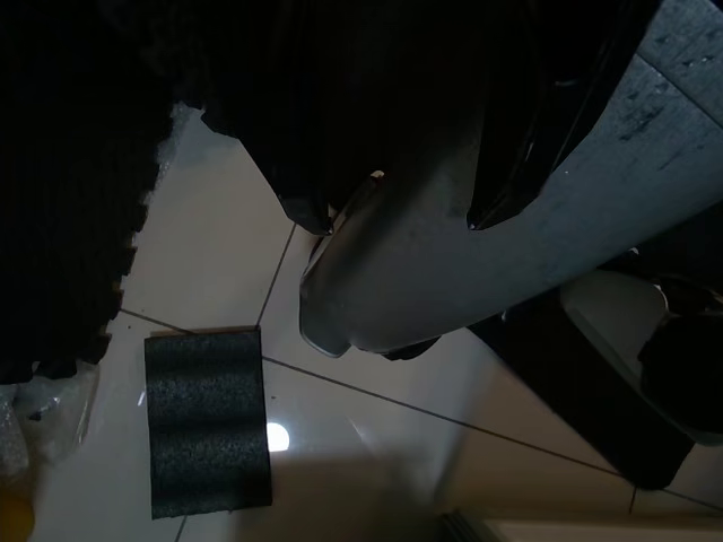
depth to the spot at (x=79, y=346) = 18.8 inches
the spot at (x=432, y=312) camera range = 7.3 inches
distance between the spot at (x=218, y=480) and the spot at (x=432, y=312) = 17.7 inches
measured depth of the spot at (x=686, y=94) = 3.2 inches
nearer item, the spot at (x=447, y=296) vs the spot at (x=218, y=480) = The spot at (x=447, y=296)
